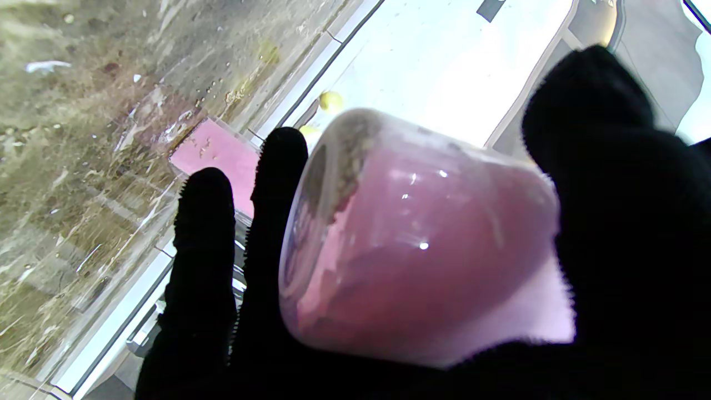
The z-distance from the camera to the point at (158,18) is 0.136 meters.
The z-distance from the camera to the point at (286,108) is 0.528 meters.
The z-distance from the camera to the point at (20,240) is 0.150 meters.
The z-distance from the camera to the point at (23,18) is 0.087 meters.
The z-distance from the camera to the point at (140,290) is 0.447 meters.
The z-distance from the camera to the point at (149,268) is 0.469 meters.
